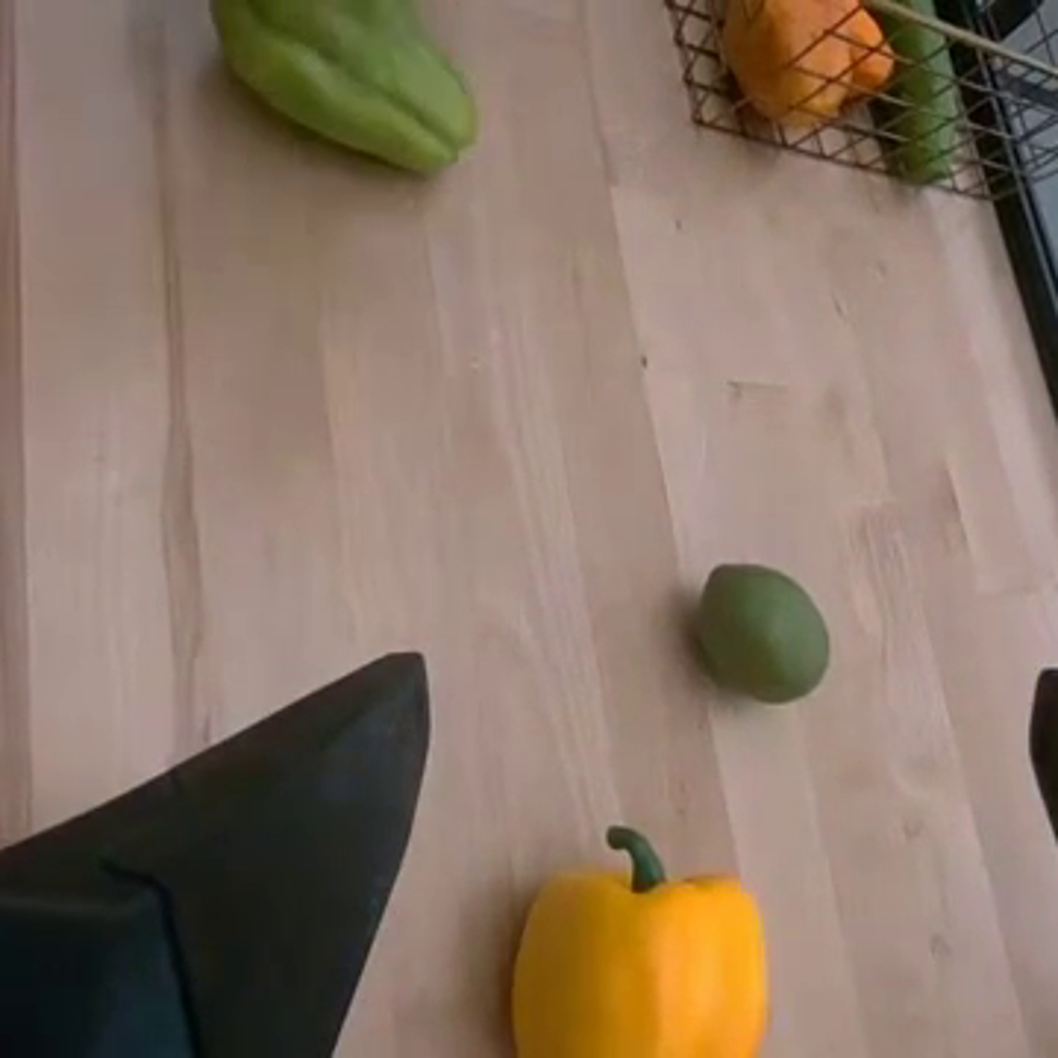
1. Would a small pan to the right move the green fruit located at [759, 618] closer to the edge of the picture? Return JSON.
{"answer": "no"}
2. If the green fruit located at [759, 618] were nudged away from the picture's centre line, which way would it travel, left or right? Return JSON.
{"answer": "right"}
